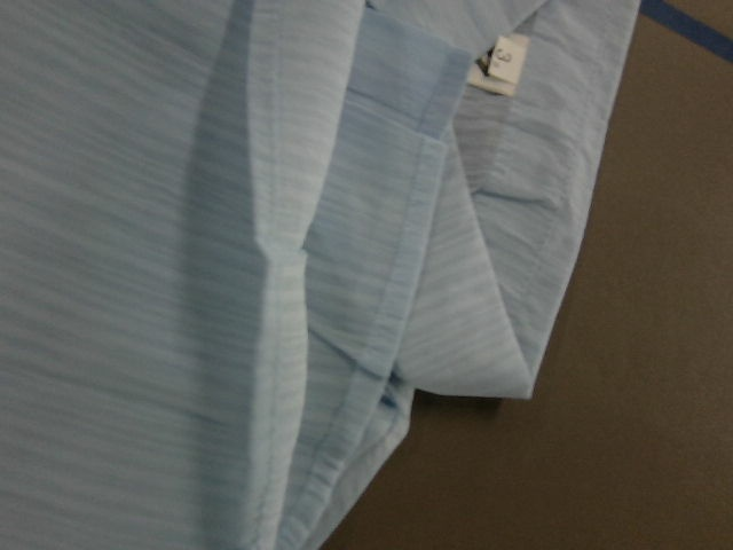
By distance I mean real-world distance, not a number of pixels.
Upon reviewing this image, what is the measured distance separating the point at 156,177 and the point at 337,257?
0.059m

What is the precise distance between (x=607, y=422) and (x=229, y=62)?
17.7 centimetres

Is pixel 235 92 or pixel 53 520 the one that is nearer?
pixel 53 520

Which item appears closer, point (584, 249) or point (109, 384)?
point (109, 384)

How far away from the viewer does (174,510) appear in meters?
0.148

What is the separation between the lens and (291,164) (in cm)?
16.7

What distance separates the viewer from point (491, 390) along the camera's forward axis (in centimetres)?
17.5

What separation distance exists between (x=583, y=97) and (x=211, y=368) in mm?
162

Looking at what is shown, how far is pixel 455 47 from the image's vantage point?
186 mm

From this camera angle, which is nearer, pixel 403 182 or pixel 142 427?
pixel 142 427

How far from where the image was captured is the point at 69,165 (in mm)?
150

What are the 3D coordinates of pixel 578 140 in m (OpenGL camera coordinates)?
(0.078, 0.049, -0.195)

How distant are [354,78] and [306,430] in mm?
114

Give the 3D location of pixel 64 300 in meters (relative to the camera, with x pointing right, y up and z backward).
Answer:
(-0.084, -0.008, -0.146)

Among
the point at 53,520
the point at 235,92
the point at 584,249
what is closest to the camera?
the point at 53,520

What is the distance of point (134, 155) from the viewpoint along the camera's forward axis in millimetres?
156

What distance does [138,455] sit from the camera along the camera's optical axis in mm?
147

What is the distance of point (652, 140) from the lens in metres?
0.206

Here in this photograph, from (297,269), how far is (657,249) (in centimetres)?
13.8

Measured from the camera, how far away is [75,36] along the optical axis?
0.154m

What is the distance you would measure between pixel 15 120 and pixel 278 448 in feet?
0.393

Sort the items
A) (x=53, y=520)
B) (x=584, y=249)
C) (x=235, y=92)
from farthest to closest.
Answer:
(x=584, y=249), (x=235, y=92), (x=53, y=520)

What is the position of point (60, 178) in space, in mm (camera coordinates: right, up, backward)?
(-87, 27, -149)
